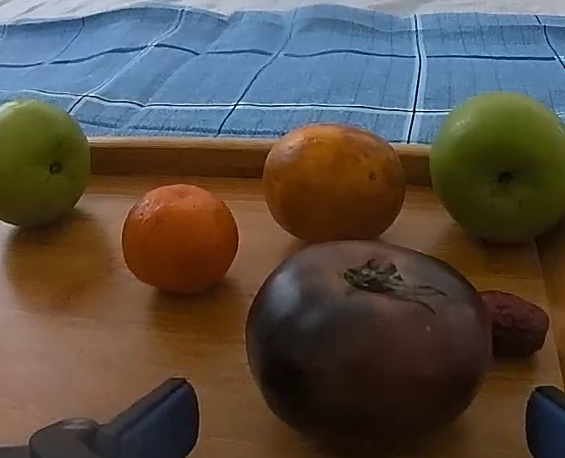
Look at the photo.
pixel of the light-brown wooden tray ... (54, 342)
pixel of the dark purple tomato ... (369, 346)
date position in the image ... (516, 323)
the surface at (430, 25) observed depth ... 0.499 m
